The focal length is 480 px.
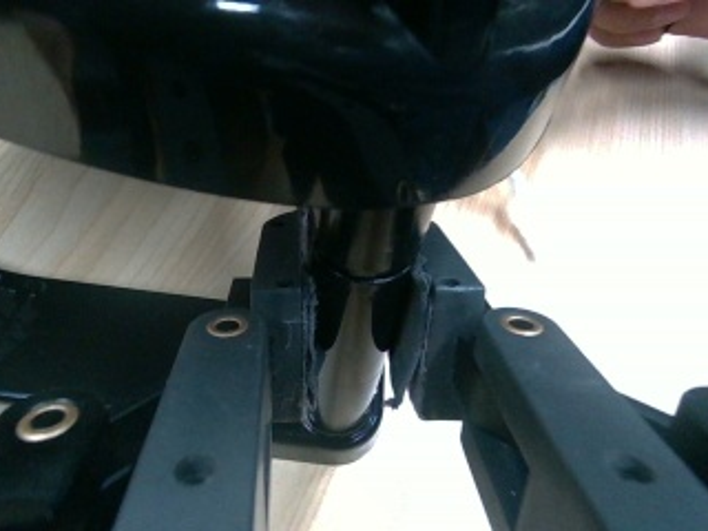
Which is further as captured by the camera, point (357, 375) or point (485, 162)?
point (357, 375)

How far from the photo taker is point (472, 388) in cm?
8.3

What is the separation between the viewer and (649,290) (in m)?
0.173

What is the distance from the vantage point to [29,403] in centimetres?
5.9

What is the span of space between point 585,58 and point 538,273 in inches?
6.06

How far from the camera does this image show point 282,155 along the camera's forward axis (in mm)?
53

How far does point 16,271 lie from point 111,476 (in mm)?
127

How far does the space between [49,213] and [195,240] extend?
0.056 m

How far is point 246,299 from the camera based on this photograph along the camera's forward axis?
91mm

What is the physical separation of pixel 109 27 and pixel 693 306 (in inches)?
7.52

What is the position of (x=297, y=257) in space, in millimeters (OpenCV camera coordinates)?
(-11, -1, 89)

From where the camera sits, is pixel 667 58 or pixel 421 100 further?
pixel 667 58

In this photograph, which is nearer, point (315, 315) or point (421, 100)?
point (421, 100)

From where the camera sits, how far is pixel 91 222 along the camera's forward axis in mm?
167

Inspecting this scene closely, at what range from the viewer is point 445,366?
86 mm

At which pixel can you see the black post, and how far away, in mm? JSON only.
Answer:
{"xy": [359, 308], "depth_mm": 85}

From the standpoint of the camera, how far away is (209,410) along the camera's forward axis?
2.30 inches

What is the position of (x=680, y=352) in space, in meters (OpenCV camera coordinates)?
(0.103, 0.028, 0.159)
